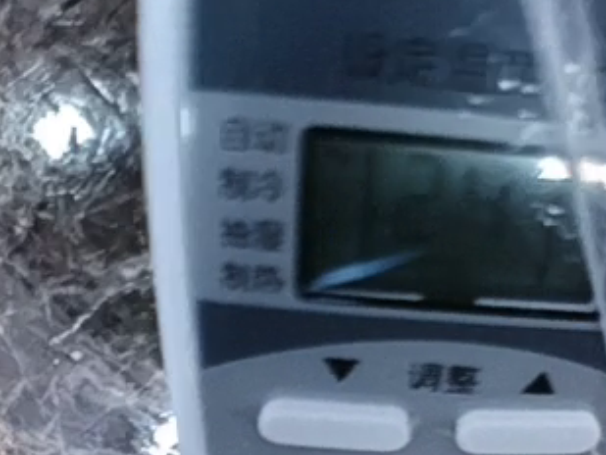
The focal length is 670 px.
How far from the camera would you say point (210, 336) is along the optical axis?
0.205ft

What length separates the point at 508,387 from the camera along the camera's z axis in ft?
0.199

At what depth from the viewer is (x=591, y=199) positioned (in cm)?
5.2

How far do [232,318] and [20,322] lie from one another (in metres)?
0.040

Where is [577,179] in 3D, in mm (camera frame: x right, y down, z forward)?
(22, -4, 52)

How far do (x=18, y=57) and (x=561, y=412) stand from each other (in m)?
0.068

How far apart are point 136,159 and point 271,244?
2.3cm

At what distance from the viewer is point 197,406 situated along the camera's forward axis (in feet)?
0.218

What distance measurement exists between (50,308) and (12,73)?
0.030m

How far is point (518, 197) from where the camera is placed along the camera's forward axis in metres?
0.053

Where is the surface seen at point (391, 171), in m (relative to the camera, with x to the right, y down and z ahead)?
(0.007, -0.004, 0.053)

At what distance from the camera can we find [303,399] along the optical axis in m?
0.064

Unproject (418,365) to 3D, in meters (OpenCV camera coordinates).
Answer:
(0.010, 0.013, 0.060)

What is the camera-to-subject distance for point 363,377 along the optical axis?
0.062m

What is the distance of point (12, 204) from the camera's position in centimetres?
7.7

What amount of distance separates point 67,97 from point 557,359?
2.26 inches

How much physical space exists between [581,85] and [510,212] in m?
0.012

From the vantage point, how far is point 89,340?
0.084m
